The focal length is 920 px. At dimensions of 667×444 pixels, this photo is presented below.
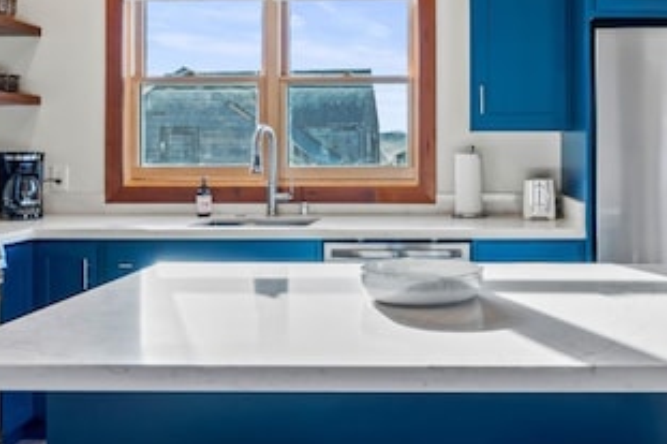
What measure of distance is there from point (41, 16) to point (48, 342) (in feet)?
11.7

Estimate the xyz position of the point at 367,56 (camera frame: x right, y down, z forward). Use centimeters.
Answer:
(18, -82, 457)

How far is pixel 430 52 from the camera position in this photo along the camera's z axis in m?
4.43

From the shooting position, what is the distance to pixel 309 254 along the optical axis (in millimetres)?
3797

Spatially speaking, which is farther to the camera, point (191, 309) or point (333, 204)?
point (333, 204)

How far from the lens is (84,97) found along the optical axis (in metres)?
4.66

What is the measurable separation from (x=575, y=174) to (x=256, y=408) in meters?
2.64

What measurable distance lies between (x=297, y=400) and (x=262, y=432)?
0.28 ft

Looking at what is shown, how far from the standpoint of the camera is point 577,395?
157 cm

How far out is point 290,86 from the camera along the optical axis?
4630 millimetres

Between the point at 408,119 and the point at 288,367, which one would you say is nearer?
the point at 288,367

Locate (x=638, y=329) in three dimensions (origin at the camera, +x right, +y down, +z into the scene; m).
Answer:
(0.51, 0.18, 1.50)

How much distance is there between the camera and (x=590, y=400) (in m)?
1.57

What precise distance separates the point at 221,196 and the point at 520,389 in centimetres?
347

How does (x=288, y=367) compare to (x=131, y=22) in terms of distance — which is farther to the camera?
(x=131, y=22)

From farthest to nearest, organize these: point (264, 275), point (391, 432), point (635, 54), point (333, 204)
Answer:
point (333, 204)
point (635, 54)
point (264, 275)
point (391, 432)

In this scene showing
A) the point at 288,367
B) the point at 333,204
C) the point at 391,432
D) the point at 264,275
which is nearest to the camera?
the point at 288,367

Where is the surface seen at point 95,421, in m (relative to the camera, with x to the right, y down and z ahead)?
(-0.41, 0.35, 1.66)

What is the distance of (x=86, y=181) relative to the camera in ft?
15.4

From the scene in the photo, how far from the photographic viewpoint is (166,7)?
15.4 feet

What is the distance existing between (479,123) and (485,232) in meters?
0.57

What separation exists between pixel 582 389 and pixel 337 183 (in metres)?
3.36

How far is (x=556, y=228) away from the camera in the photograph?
3.78 m
